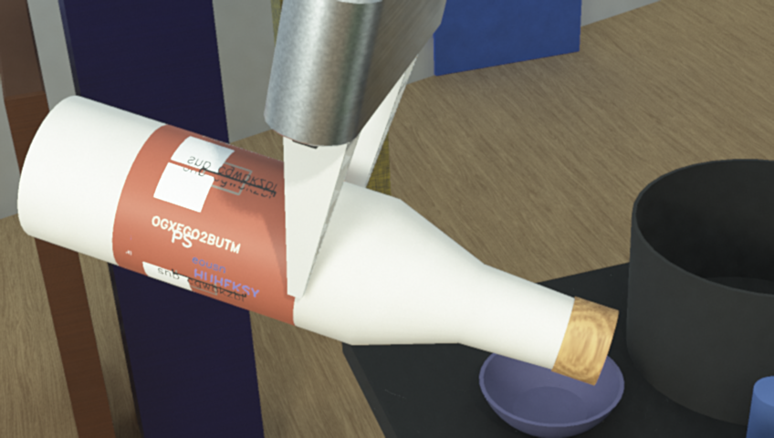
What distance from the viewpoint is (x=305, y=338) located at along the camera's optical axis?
2.57 metres

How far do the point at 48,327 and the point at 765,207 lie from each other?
198.7 cm

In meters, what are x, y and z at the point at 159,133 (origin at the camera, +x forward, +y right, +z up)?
(0.465, -0.089, 0.033)

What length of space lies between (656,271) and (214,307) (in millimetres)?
1202

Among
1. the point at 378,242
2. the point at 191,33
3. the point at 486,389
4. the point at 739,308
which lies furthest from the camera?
the point at 191,33

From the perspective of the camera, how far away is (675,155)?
3220 mm

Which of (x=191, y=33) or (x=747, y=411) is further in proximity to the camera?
(x=191, y=33)

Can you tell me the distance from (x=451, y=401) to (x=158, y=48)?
0.98 meters

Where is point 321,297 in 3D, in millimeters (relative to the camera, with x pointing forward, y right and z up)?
(443, -24, -29)

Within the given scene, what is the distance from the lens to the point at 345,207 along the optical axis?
448mm

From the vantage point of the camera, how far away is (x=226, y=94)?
3.32 meters

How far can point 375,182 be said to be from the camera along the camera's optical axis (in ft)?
9.11

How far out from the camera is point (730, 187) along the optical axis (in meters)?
0.98

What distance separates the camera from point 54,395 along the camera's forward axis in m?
2.44

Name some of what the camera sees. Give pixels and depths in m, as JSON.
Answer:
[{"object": "bottle", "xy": [239, 244], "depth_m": 0.445}]

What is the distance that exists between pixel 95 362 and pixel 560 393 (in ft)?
3.67

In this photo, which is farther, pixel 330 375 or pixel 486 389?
pixel 330 375

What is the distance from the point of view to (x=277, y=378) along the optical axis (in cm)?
245.7
